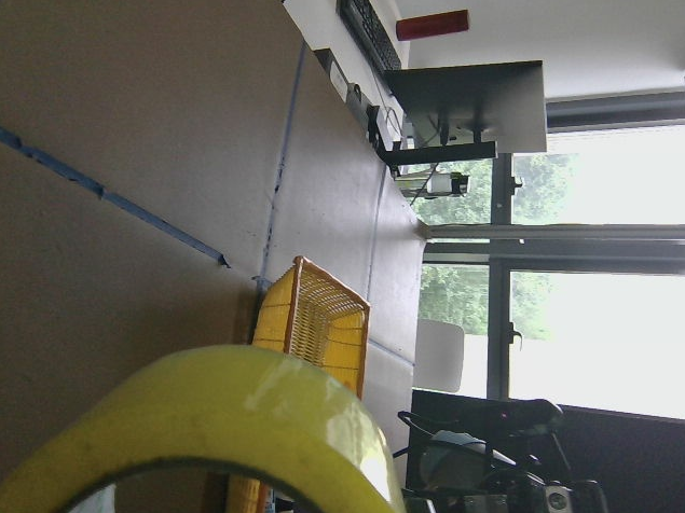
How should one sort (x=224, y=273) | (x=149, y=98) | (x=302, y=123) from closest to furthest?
(x=149, y=98) → (x=224, y=273) → (x=302, y=123)

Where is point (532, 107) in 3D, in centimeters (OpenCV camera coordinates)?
(45.5, -35.8, 120.4)

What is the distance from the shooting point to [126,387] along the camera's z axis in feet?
0.39

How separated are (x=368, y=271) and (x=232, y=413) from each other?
0.99m

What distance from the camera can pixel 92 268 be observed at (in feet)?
1.45

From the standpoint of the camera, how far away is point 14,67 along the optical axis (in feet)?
1.23

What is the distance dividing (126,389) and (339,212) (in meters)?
0.83

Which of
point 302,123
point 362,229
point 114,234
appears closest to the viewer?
point 114,234

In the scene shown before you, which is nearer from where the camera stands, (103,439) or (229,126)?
(103,439)

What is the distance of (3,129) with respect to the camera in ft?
1.21

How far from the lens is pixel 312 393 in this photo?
127 mm

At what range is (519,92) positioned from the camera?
45.22 inches

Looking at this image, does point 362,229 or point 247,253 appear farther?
point 362,229

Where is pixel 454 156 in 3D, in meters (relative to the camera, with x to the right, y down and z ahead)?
(0.283, -0.252, 1.267)

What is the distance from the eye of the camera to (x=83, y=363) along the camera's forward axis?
0.43 metres

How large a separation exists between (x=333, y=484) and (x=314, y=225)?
744 millimetres

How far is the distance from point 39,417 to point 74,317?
0.273 ft

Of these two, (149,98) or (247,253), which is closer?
(149,98)

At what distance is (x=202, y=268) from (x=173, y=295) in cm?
5.4

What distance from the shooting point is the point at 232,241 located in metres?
0.63

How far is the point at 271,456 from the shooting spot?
11.0cm

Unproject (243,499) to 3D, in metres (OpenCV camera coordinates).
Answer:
(-0.113, 0.276, 0.568)

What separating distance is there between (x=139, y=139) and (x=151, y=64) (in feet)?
0.26
